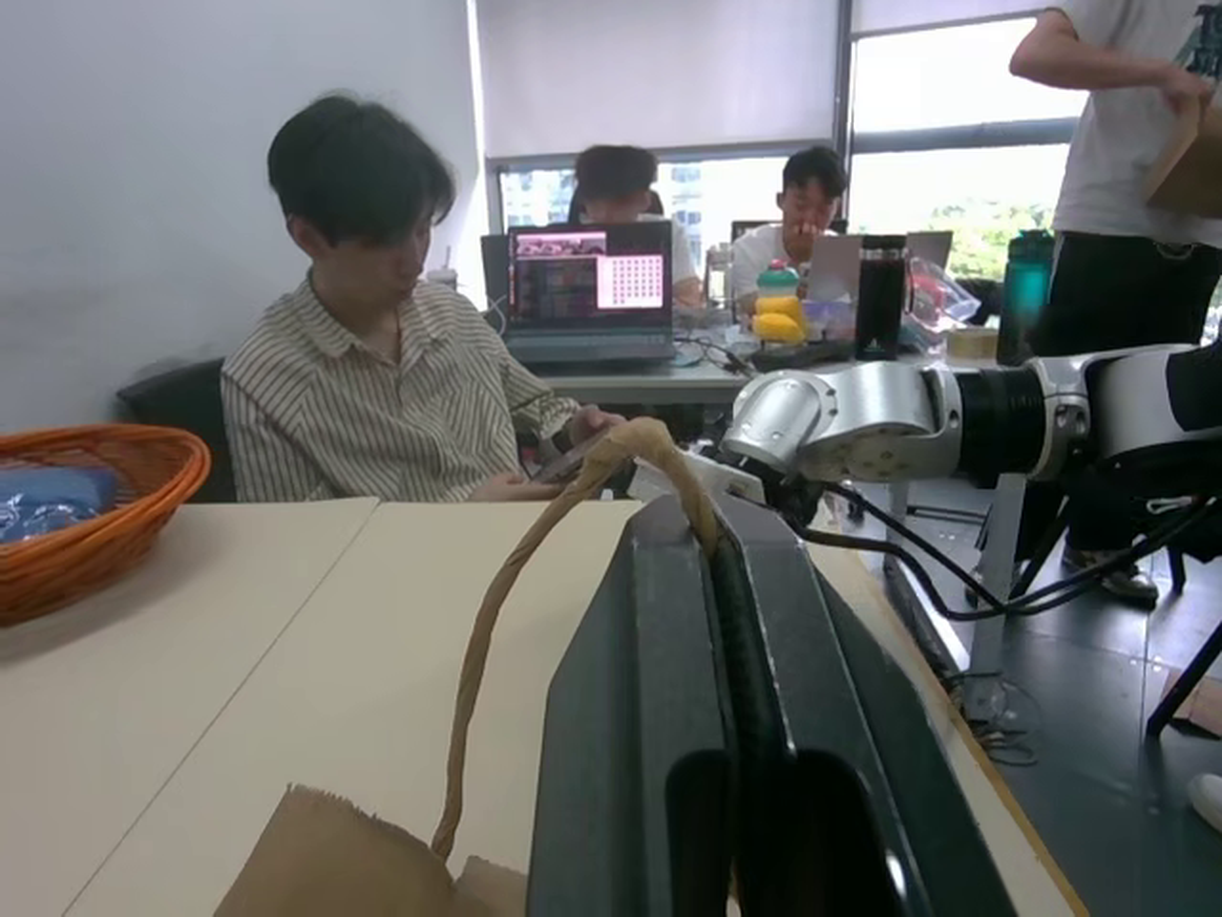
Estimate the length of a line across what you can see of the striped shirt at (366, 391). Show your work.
Real size ≈ 44.6 cm
Edge pixels: (222, 391), (548, 391)
Apparent size = 548 - 222 = 326 px
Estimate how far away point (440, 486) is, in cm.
96.8
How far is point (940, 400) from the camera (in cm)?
38.3
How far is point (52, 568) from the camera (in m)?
0.501
